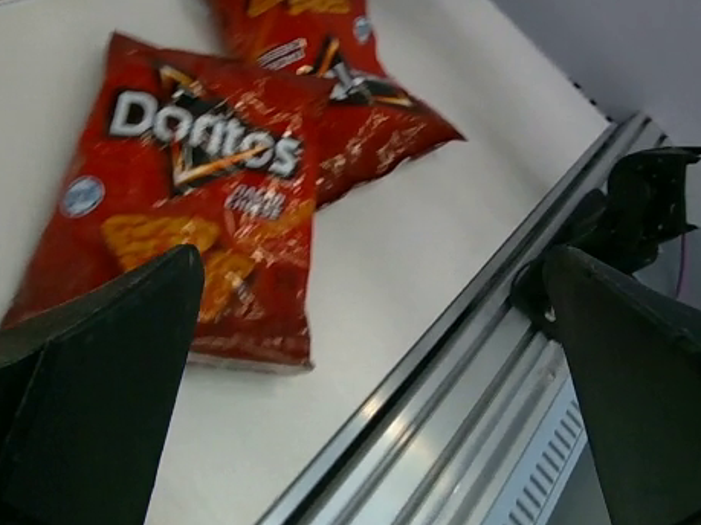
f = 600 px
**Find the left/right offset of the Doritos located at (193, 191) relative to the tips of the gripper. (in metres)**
0.119 left

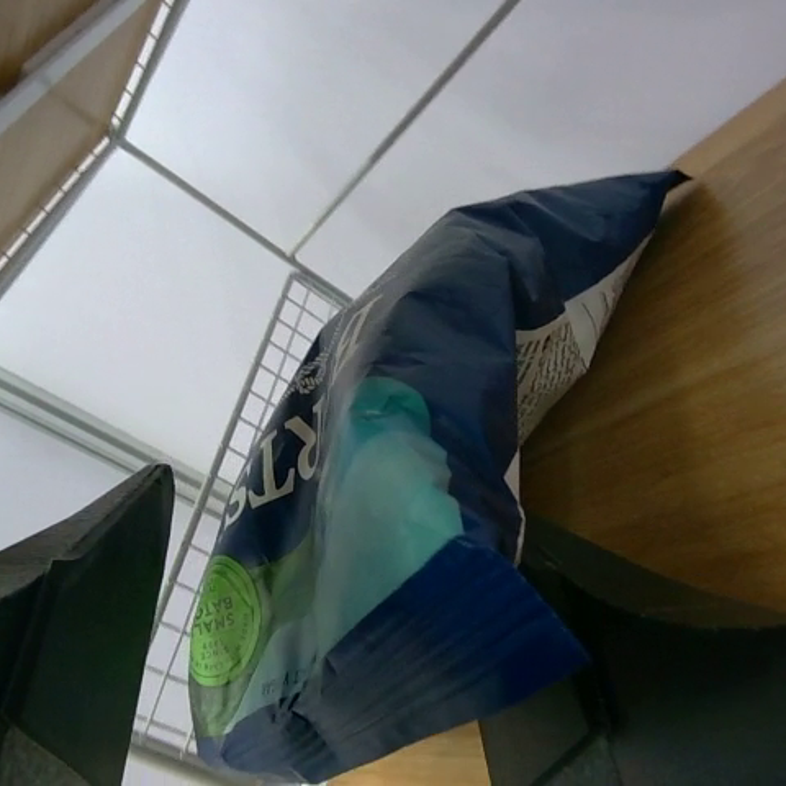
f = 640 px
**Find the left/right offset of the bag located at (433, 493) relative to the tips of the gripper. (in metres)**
0.015 right

